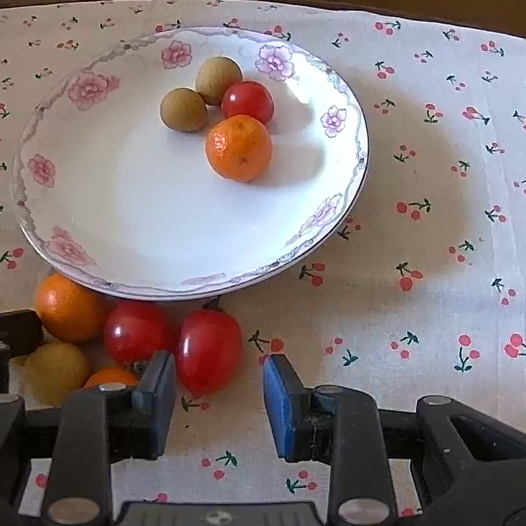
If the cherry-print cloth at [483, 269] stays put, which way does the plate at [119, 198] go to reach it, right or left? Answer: right
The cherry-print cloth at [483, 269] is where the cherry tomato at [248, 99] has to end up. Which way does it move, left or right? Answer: right
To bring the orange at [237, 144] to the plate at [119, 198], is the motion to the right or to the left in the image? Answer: left
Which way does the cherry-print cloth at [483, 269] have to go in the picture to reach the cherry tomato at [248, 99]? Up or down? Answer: up
